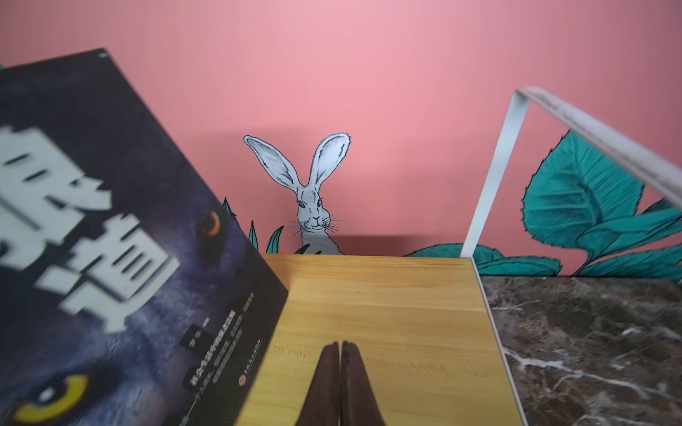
What's the camera depth reading for the black wolf-cover book at [110, 257]? Use cm. Tell me briefly. The camera is 12.4 centimeters from the black wolf-cover book at [110, 257].
What's the camera depth reading for point [411, 373]? Use cm. Tell me briefly. The camera is 18.0 centimeters from point [411, 373].
What's the camera depth reading for point [423, 45]? Use cm. Tell me briefly. The camera is 28.0 centimeters from point [423, 45].
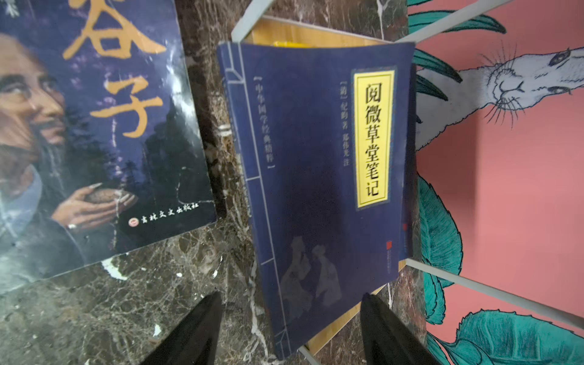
What's the camera depth reading for the navy yellow-label book at [315, 189]? Use cm. Tell me briefly. The camera is 14.5 centimeters from the navy yellow-label book at [315, 189].
What's the camera depth reading for point [339, 23]? Use cm. Tell me briefly. The camera is 25.3 centimeters from point [339, 23].
What's the camera depth reading for point [363, 191]? Use cm. Tell me briefly. The camera is 16.8 centimeters from point [363, 191].
